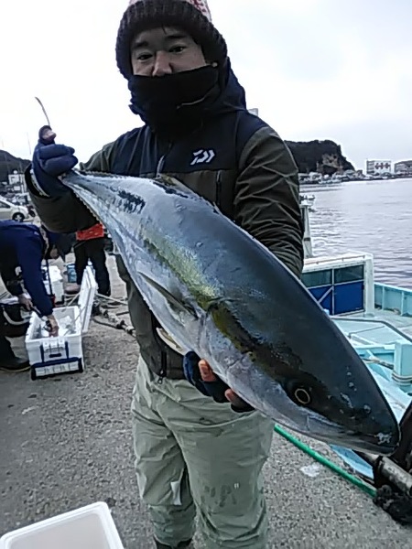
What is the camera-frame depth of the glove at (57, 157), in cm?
86.0
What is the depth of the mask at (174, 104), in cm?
93.0
